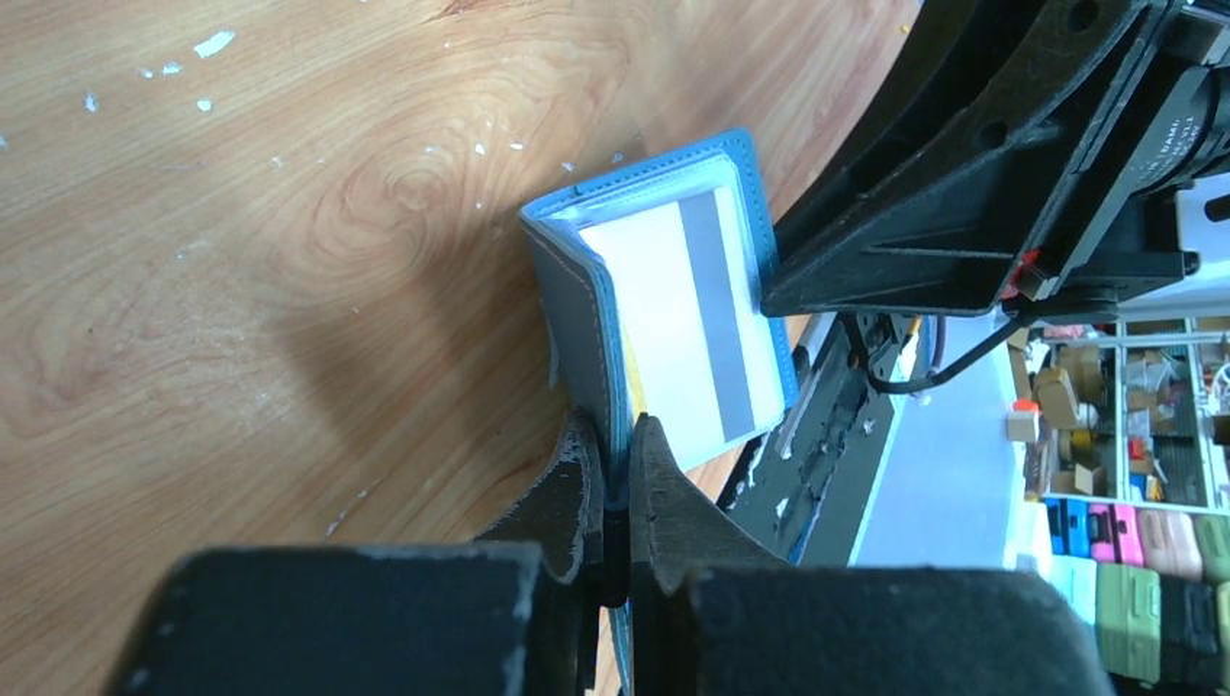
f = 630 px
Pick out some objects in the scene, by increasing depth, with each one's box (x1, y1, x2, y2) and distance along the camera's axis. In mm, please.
1. cardboard box: [1007, 410, 1040, 444]; 769 mm
2. black suitcase: [1160, 576, 1223, 687]; 3134 mm
3. green suitcase: [1097, 564, 1162, 683]; 3256 mm
4. pink suitcase: [1137, 509, 1204, 581]; 3458 mm
5. pink suitcase: [1089, 503, 1144, 567]; 3609 mm
6. metal shelf: [1050, 319, 1230, 512]; 3617 mm
7. blue suitcase: [1044, 499, 1091, 558]; 3745 mm
8. cardboard box: [1149, 405, 1175, 435]; 3863 mm
9. cardboard box: [1034, 367, 1084, 429]; 3902 mm
10. cardboard box: [1073, 464, 1107, 496]; 3924 mm
11. cardboard box: [1127, 389, 1159, 412]; 3975 mm
12. cardboard box: [1049, 471, 1079, 493]; 3986 mm
13. cardboard box: [1059, 345, 1105, 402]; 4214 mm

